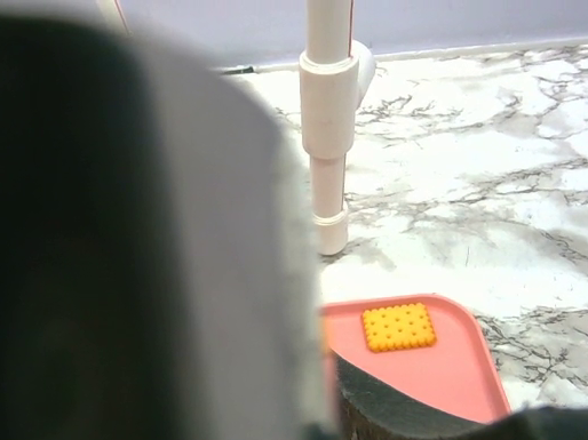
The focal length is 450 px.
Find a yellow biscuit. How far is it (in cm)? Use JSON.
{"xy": [392, 328], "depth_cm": 32.6}
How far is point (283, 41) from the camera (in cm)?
57.2
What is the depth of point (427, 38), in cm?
53.4
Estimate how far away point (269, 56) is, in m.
0.590
